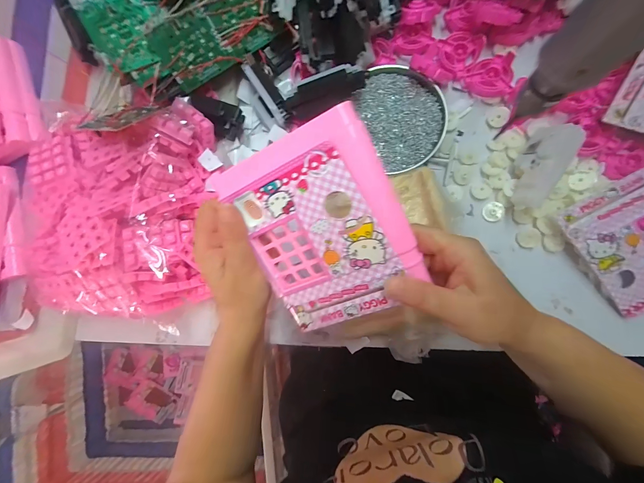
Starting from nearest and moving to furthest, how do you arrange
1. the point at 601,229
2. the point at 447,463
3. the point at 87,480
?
1. the point at 447,463
2. the point at 601,229
3. the point at 87,480

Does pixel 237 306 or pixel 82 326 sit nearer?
pixel 237 306

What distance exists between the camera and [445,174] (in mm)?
350

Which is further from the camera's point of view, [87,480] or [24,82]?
[87,480]

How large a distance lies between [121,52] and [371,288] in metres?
0.393

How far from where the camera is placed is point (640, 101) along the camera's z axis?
0.963 ft

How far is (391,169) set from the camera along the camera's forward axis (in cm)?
35.2

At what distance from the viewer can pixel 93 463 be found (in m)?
0.946

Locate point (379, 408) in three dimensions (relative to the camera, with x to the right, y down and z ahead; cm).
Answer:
(7.8, 22.9, 38.2)

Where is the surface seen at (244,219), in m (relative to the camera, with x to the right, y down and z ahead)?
(-0.064, -0.019, 0.233)

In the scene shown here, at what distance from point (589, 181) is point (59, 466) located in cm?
148.3

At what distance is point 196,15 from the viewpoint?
319 millimetres

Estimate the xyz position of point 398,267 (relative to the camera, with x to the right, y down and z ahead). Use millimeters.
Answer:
(60, 20, 219)

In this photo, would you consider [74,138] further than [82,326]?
No

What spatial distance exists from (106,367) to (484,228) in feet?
4.528

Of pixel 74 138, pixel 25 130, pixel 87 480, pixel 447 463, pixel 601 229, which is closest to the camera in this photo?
pixel 447 463

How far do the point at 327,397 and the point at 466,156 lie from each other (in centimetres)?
38.2

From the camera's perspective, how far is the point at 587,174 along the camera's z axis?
318 millimetres

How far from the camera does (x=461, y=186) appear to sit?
1.135ft

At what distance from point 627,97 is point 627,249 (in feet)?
0.533

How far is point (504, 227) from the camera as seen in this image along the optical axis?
1.123ft

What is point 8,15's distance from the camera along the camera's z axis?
0.429 metres

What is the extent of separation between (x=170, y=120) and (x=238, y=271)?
213mm
